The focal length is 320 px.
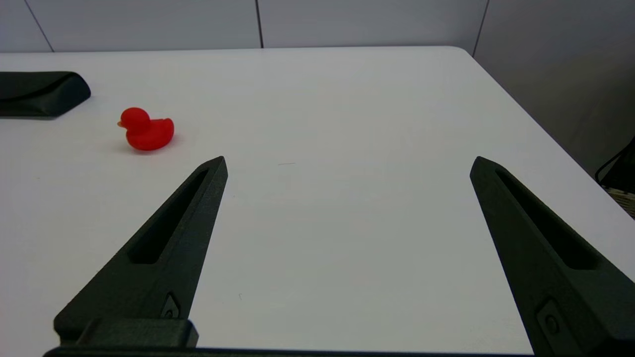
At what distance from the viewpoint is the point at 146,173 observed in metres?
0.372

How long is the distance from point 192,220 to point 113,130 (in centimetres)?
42.6

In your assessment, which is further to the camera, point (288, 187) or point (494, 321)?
point (288, 187)

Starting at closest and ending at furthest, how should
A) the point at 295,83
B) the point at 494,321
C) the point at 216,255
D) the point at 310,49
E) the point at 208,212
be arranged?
the point at 208,212 < the point at 494,321 < the point at 216,255 < the point at 295,83 < the point at 310,49

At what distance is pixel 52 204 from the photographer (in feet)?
1.112

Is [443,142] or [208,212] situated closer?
[208,212]

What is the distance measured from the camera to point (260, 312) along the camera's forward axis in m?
0.254

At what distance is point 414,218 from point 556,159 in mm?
208

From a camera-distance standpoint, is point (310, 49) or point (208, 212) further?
point (310, 49)

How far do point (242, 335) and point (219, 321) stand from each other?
22 millimetres

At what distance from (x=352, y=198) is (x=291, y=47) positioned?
0.429m

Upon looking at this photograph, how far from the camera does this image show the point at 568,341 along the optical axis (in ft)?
0.260

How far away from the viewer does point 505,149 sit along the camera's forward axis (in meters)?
0.393

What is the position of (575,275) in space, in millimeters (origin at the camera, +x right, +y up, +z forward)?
(65, -24, 80)

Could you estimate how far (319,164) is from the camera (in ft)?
1.237

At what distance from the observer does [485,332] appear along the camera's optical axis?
0.793 feet

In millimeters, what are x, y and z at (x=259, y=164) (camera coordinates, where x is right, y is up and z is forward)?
(-69, 19, 379)

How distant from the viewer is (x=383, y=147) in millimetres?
398

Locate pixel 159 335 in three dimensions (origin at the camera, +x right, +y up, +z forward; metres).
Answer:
(-0.033, -0.032, 0.066)

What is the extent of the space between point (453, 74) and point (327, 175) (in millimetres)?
336

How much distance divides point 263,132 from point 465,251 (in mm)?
278

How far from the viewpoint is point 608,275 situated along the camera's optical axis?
0.081 m

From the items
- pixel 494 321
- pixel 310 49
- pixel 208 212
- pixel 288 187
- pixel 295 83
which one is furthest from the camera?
pixel 310 49
